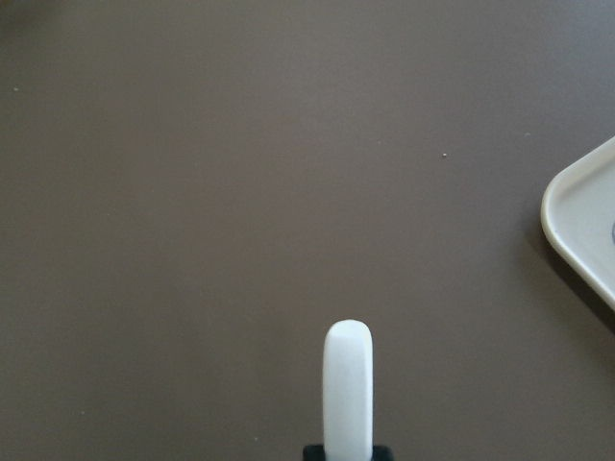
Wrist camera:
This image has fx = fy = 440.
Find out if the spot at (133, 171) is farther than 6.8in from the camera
Yes
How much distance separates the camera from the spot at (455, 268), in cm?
25cm
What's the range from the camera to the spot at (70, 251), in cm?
31cm
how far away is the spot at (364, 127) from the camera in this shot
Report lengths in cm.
30cm
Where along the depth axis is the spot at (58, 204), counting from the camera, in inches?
13in
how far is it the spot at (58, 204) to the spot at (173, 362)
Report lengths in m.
0.15m
